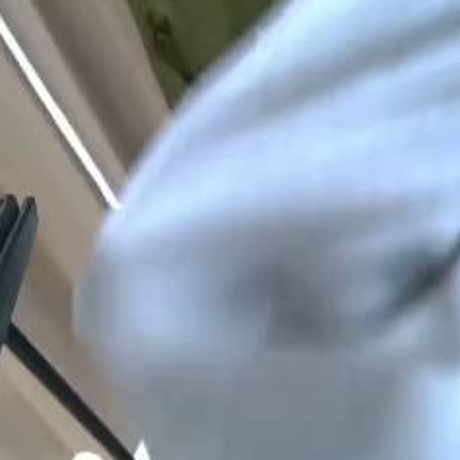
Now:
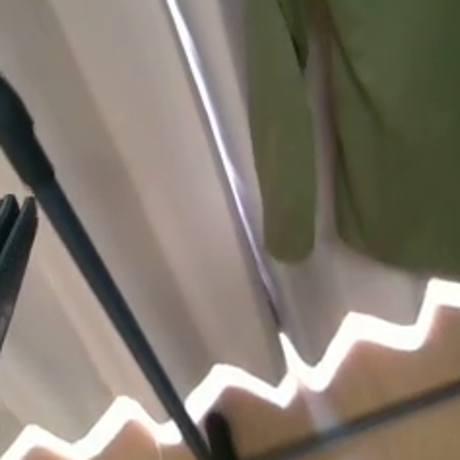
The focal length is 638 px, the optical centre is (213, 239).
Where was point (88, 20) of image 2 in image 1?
out of view
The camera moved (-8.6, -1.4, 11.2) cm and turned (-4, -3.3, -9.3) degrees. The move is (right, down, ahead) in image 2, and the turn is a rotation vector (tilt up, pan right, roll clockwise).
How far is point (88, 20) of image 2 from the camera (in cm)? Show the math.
Match in image 1: out of view, so can't triangulate
Depth ~ 66.8 cm
